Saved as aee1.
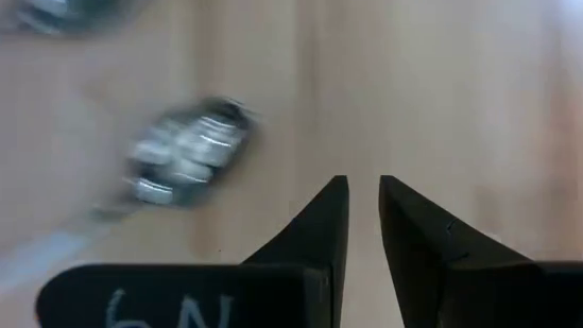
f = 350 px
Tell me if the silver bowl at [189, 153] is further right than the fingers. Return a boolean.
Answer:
false
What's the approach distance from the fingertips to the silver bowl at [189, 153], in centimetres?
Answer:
1.0 centimeters
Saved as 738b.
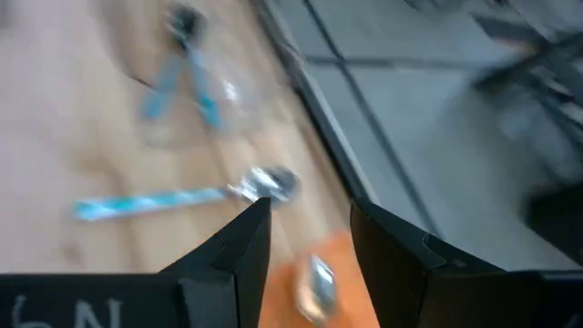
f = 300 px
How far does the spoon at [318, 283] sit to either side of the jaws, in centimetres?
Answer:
right 1.6 centimeters
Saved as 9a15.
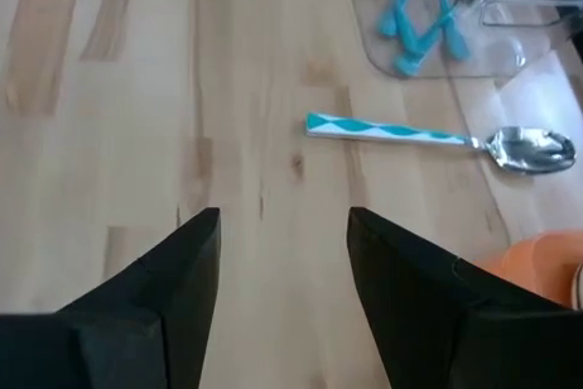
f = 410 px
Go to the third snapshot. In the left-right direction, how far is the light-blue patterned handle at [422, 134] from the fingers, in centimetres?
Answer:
right 11.2 centimeters
